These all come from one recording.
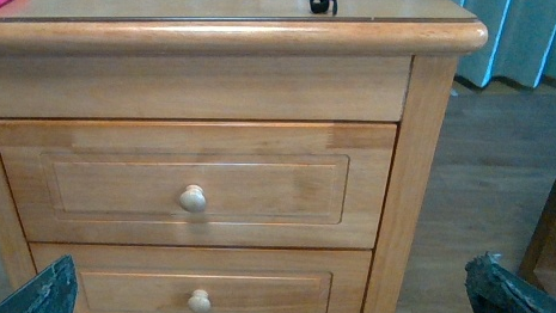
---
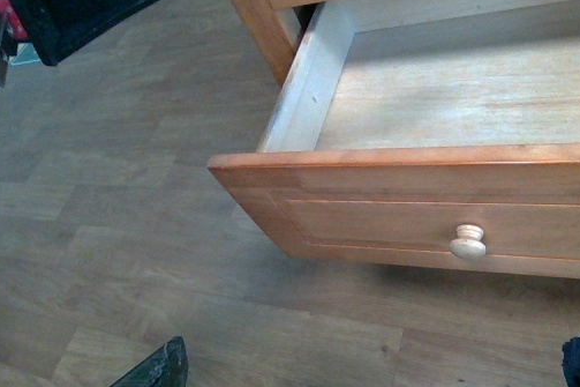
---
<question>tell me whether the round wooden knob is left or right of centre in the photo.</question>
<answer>Right.</answer>
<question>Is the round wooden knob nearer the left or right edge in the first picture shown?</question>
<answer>Left.</answer>
